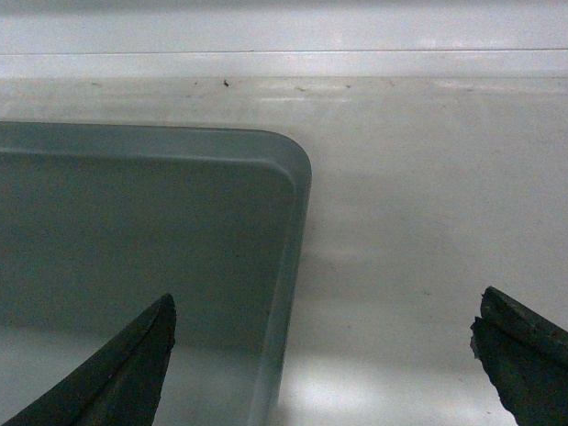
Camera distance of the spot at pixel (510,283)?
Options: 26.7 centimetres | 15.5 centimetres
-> 15.5 centimetres
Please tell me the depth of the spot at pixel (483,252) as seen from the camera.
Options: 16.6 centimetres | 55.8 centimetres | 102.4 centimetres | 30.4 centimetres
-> 16.6 centimetres
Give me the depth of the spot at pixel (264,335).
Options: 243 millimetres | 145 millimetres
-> 145 millimetres
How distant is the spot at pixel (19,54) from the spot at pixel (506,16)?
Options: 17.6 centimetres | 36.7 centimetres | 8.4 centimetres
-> 36.7 centimetres
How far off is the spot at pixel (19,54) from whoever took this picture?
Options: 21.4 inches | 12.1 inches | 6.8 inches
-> 12.1 inches
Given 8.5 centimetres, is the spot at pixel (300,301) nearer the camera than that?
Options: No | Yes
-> No
